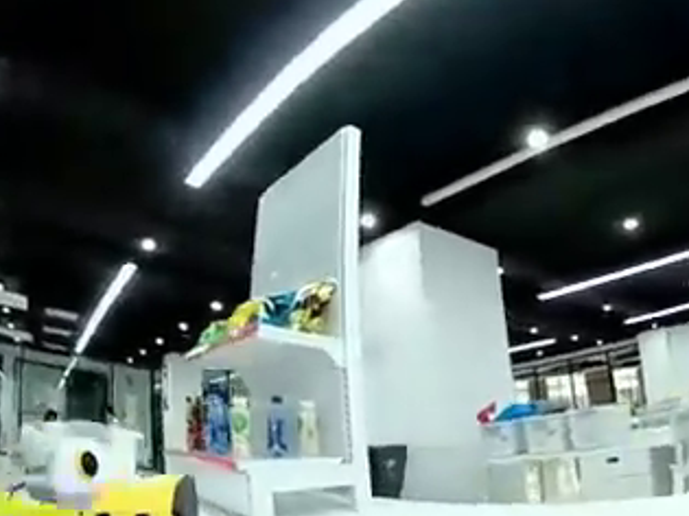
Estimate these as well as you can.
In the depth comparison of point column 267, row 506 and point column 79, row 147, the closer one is point column 267, row 506.
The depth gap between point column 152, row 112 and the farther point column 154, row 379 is 4.05 m.
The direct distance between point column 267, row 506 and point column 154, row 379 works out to 6.66 m.
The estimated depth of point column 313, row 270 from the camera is 1.66 m.
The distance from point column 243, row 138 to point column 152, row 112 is 0.84 m.
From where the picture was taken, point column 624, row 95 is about 2.41 m away.
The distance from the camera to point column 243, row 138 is 2.59 m.
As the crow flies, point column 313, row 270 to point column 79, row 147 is 2.68 m.
